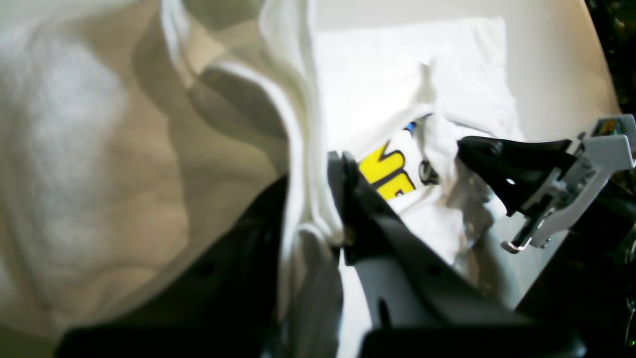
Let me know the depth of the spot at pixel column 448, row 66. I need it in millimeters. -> approx. 300 mm
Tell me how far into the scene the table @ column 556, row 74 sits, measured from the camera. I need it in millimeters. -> approx. 493 mm
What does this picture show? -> It shows a blurry close-up of pale, crumpled fabric on a light surface, with black gripper fingers in the foreground and another black-tipped gripper at the right.
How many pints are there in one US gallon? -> There are eight pints in one US gallon.
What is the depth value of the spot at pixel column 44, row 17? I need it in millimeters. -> approx. 126 mm
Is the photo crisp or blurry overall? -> The photo is rather blurry overall.
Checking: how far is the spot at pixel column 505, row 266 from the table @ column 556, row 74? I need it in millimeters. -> approx. 408 mm
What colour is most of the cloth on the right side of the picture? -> It is mostly white.
